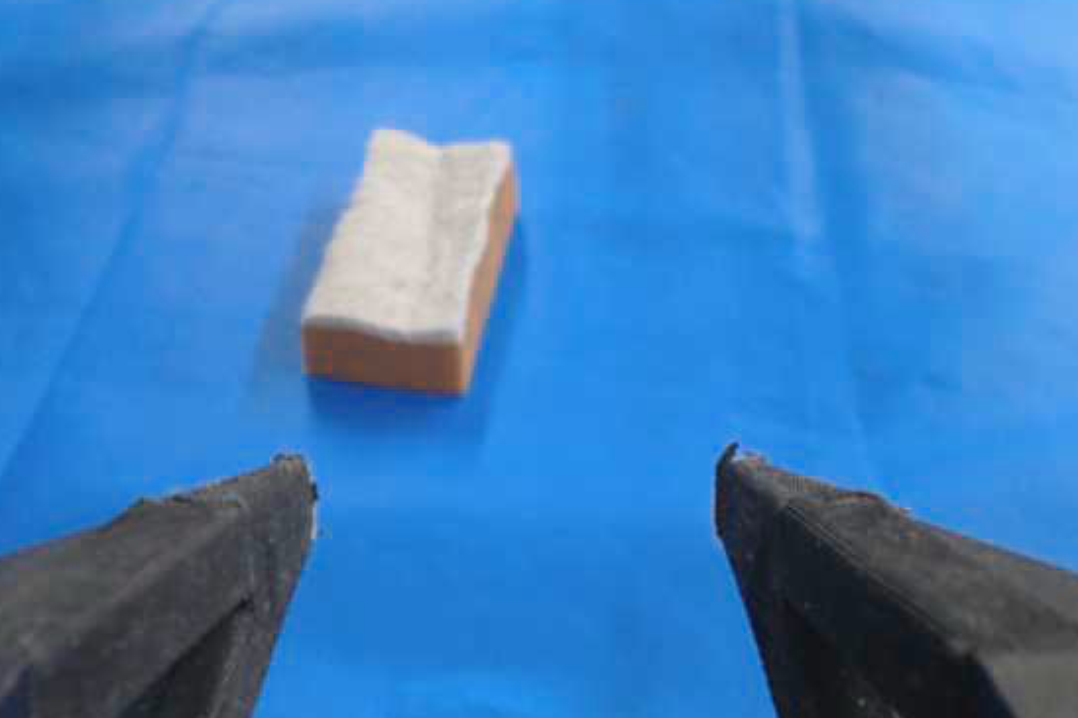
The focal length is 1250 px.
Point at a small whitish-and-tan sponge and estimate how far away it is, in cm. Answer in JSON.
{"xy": [400, 298], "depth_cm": 41.8}
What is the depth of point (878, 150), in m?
0.523
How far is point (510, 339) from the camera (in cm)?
44.1
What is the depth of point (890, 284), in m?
0.465
